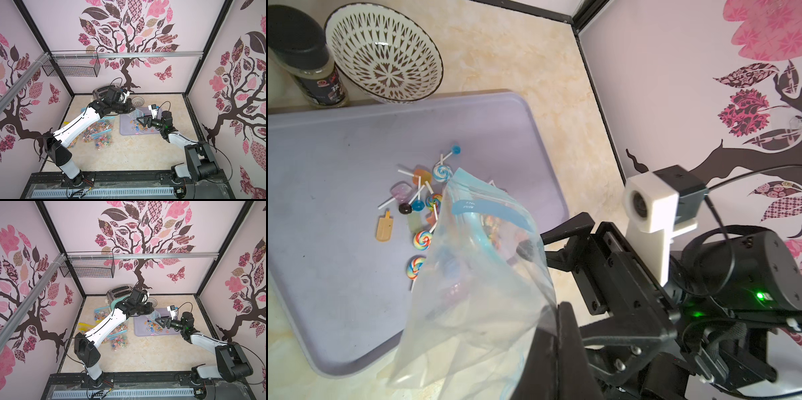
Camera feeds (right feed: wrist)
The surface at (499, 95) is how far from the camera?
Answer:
approximately 41.6cm
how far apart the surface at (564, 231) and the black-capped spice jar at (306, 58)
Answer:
approximately 26.7cm
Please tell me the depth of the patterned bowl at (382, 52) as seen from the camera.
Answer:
approximately 30.8cm
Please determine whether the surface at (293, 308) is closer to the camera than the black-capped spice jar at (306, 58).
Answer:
no
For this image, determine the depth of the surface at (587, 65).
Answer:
approximately 67.9cm
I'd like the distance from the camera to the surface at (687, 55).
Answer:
approximately 48.0cm
